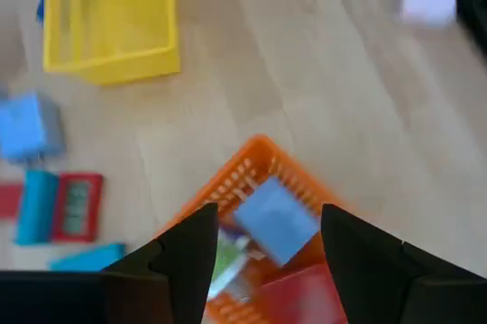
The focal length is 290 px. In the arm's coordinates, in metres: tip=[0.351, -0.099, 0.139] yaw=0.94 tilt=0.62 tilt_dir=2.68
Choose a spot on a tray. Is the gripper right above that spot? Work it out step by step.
Tray: pixel (258, 157)
Spot straight below the gripper: (274, 230)
Error right in the picture ≈ -0.011 m
Error up in the picture ≈ 0.054 m
Picture right, in the arm's axes = (cos(yaw), sin(yaw)) = (cos(0.94), sin(0.94)) = (0.590, 0.808)
Picture up, in the arm's axes = (-sin(yaw), cos(yaw)) = (-0.808, 0.590)
Move = error right × picture right + error up × picture up = -0.011 × (0.590, 0.808) + 0.054 × (-0.808, 0.590) = (-0.050, 0.023) m
Goal = tip + move = (0.351, -0.099) + (-0.050, 0.023) = (0.301, -0.076) m
Distance to move = √((-0.050)² + 0.023²) = 0.055 m
Lined up (within 0.02 m)? 0.055 ≥ 0.02, so no
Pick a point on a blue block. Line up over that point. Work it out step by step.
Blue block: pixel (274, 220)
Spot straight below the gripper: (274, 230)
Error right in the picture ≈ 0.000 m
Error up in the picture ≈ 0.006 m
Picture right, in the arm's axes = (cos(yaw), sin(yaw)) = (cos(0.94), sin(0.94)) = (0.590, 0.808)
Picture up, in the arm's axes = (-sin(yaw), cos(yaw)) = (-0.808, 0.590)
Move = error right × picture right + error up × picture up = 0.000 × (0.590, 0.808) + 0.006 × (-0.808, 0.590) = (-0.005, 0.004) m
Goal = tip + move = (0.351, -0.099) + (-0.005, 0.004) = (0.346, -0.095) m
Distance to move = √((-0.005)² + 0.004²) = 0.006 m
Lined up already (within 0.02 m)? 0.006 < 0.02, so yes
